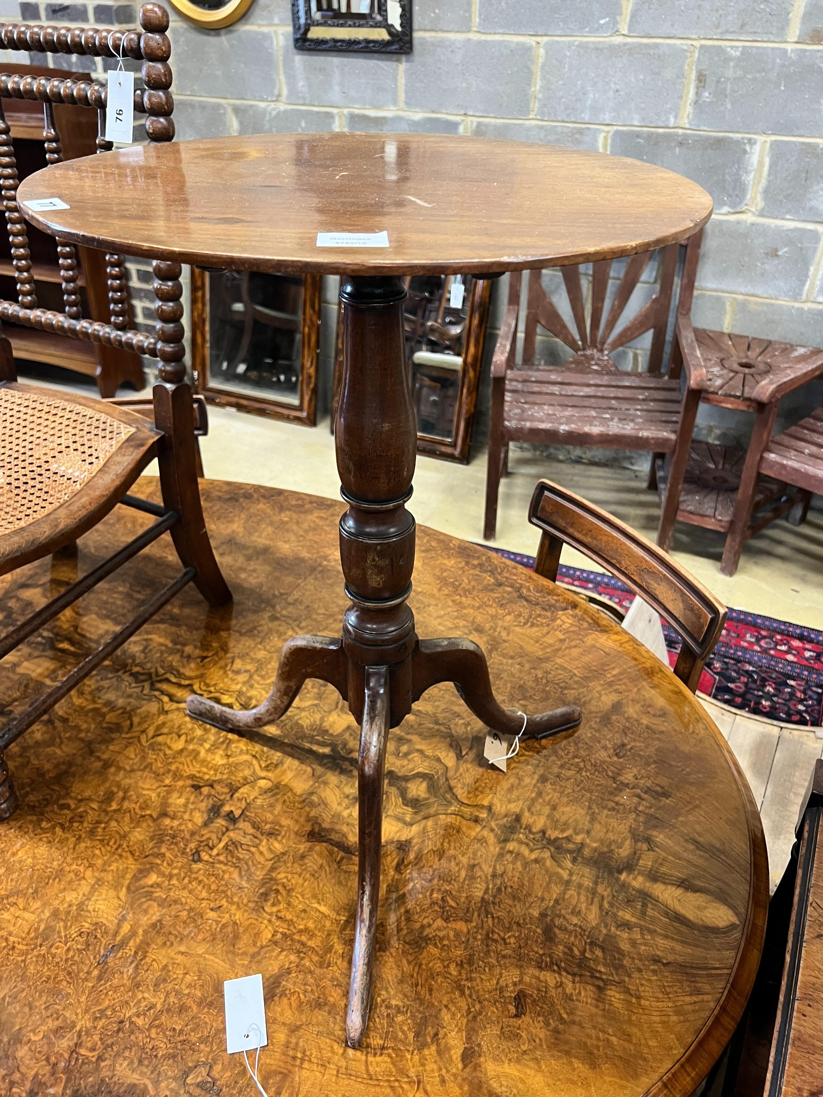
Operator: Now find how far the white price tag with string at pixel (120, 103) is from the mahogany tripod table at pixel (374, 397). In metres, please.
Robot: About 0.546 m, straight-line.
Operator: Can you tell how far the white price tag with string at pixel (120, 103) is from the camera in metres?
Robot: It's 1.285 m away.
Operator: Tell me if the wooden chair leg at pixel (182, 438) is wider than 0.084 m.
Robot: no
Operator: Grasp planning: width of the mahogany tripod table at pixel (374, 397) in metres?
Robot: It's about 0.473 m across.
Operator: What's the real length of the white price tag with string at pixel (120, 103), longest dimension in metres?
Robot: I make the white price tag with string at pixel (120, 103) about 0.121 m.
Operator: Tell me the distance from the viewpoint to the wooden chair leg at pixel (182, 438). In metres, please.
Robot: The wooden chair leg at pixel (182, 438) sits about 1.332 m away.
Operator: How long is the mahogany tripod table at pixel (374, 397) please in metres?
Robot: Roughly 0.755 m.
